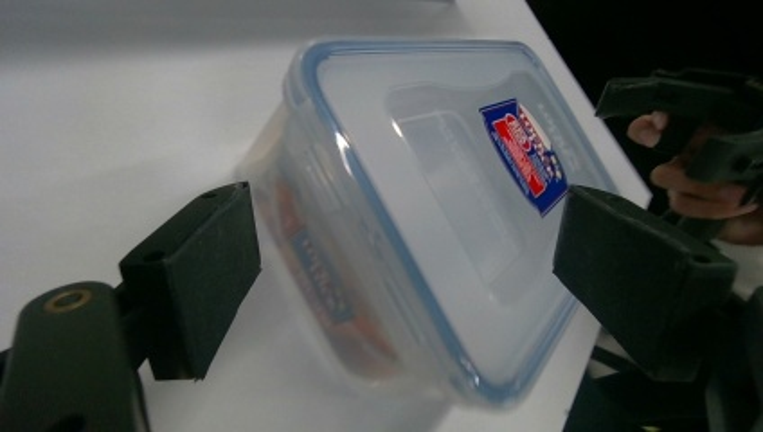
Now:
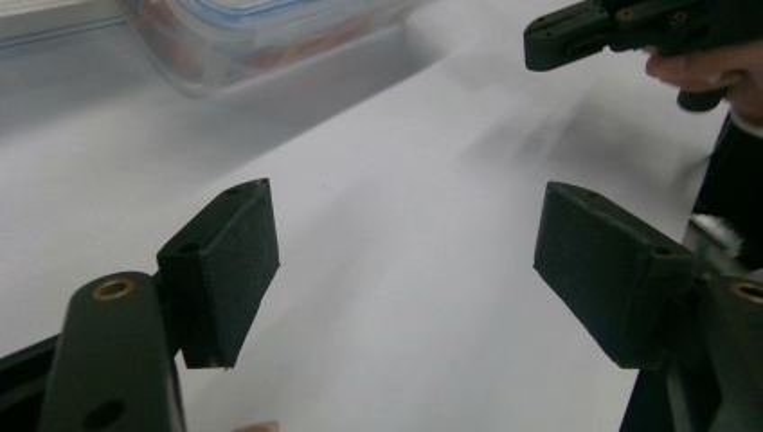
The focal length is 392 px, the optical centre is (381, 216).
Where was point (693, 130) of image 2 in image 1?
hidden
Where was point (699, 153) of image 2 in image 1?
hidden
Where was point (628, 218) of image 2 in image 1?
on the gripper
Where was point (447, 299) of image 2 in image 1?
hidden
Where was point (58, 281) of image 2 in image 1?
[31, 257]
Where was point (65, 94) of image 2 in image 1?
[70, 30]
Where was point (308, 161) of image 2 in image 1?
hidden
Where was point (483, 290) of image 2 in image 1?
hidden
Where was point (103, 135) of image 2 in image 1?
[108, 91]
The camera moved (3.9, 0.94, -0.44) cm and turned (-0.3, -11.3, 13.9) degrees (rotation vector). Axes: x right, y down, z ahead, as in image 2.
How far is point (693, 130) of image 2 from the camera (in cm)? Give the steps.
Match in image 1: hidden, so can't triangulate
Estimated depth ~ 38.3 cm
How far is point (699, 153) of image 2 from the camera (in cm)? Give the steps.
Match in image 1: hidden, so can't triangulate
Estimated depth ~ 36.0 cm
